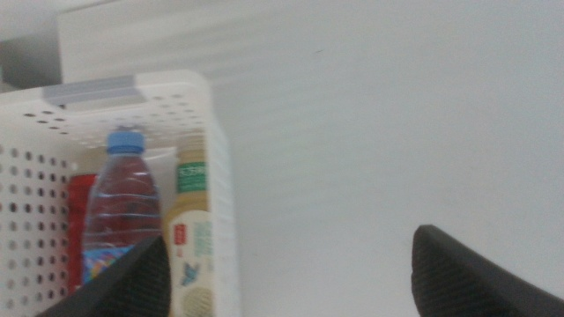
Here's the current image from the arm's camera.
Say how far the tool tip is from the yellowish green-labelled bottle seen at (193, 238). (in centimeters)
26.2 cm

